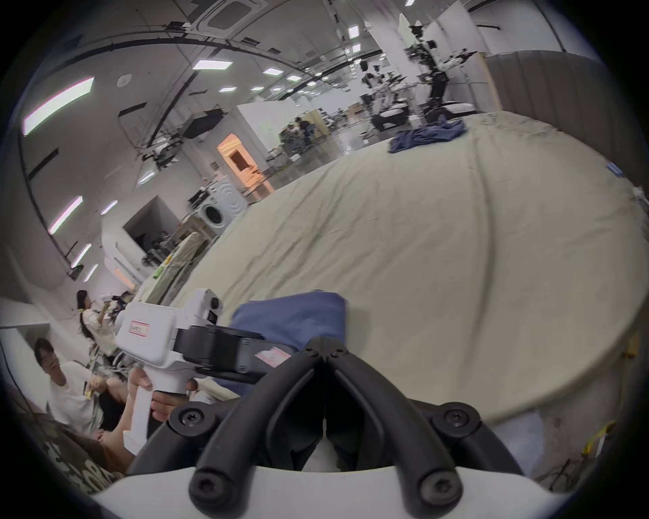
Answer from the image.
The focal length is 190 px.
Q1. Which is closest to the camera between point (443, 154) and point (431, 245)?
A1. Point (431, 245)

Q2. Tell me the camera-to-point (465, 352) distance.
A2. 15.2 centimetres

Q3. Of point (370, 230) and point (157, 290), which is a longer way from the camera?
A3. Point (157, 290)

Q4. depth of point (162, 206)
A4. 533.1 centimetres

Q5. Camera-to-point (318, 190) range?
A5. 73.4 centimetres

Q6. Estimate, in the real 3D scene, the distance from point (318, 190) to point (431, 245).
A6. 55.8 centimetres

